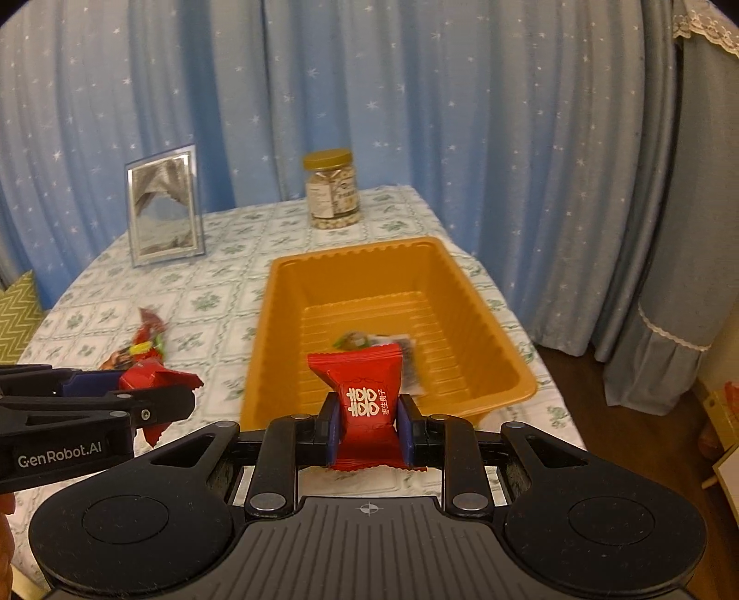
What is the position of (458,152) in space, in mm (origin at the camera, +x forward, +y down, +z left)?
(857, -462, -250)

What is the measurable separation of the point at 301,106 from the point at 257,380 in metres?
0.744

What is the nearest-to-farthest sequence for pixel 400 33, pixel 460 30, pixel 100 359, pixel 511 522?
pixel 511 522
pixel 100 359
pixel 400 33
pixel 460 30

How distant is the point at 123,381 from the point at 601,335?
1.526 m

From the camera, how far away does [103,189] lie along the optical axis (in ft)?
2.472

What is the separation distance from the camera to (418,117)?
77.7cm

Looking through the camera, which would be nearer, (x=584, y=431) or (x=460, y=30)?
(x=460, y=30)

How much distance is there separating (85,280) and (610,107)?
151.0cm

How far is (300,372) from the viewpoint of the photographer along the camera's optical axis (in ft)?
1.131

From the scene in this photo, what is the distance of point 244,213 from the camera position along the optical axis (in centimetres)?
76.8

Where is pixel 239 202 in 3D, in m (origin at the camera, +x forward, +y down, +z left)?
(0.815, -0.300, 0.330)

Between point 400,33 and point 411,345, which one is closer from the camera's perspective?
point 411,345

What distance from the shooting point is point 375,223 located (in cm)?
62.7

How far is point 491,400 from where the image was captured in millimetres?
221

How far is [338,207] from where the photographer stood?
0.605 metres

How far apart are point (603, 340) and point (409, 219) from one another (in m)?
1.069

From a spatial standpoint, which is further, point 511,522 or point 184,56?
point 184,56

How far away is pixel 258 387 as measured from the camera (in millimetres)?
252

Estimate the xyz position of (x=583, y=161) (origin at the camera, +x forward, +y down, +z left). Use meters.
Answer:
(0.879, -0.512, -0.699)

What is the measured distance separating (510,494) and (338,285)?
0.377 m

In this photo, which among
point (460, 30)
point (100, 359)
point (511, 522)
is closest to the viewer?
point (511, 522)

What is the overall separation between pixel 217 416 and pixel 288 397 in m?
0.081

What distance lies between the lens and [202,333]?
413 millimetres
